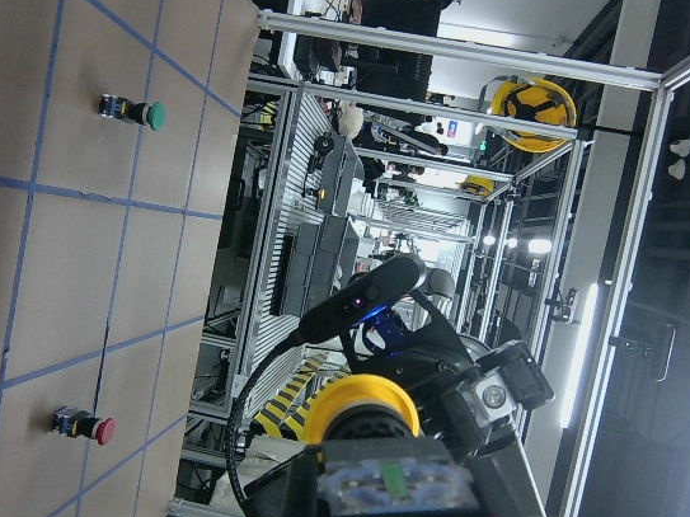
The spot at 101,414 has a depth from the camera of 966 mm.
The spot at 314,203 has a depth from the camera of 2534 mm.
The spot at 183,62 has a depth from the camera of 1027 mm.
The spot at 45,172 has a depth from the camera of 708 mm.
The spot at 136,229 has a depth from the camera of 967 mm.
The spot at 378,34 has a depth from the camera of 1280 mm.
